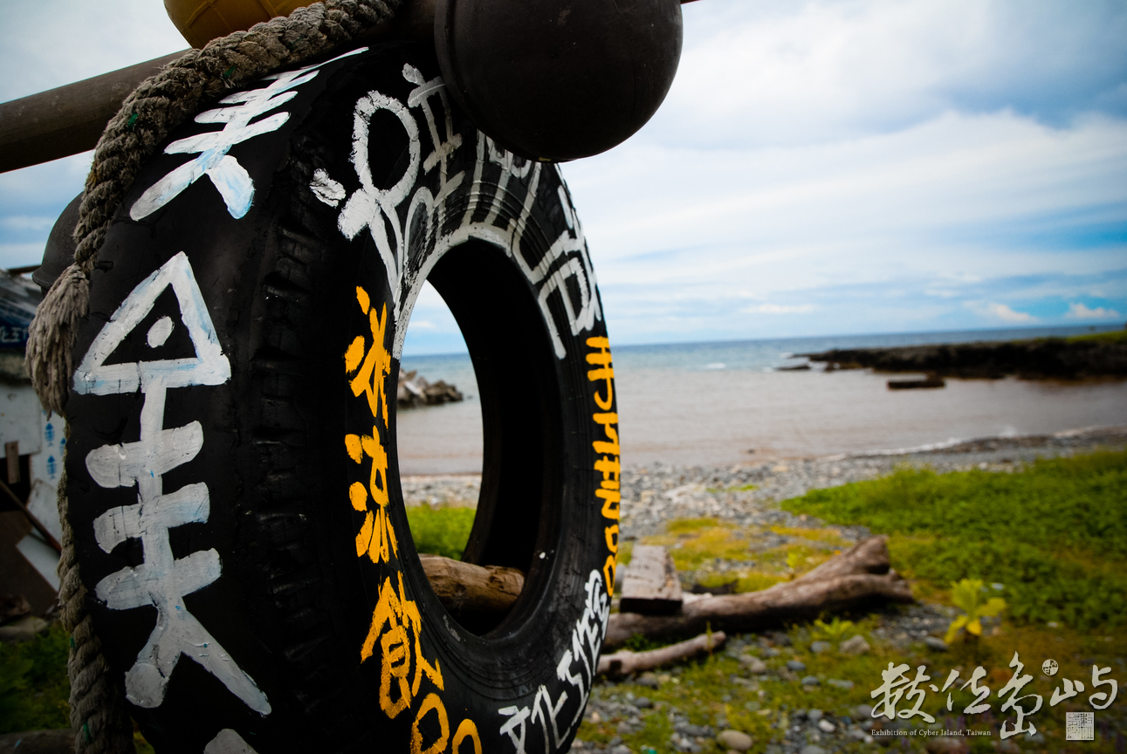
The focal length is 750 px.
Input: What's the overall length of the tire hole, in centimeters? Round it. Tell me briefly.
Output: 44 cm end to end.
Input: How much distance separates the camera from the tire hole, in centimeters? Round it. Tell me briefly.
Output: About 88 cm from the camera.
